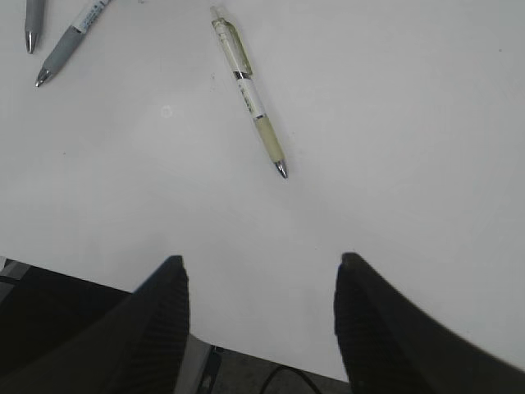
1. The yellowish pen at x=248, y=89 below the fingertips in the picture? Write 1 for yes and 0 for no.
0
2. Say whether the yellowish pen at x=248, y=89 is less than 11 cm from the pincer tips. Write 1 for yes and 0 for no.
0
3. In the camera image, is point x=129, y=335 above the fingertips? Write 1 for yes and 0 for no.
0
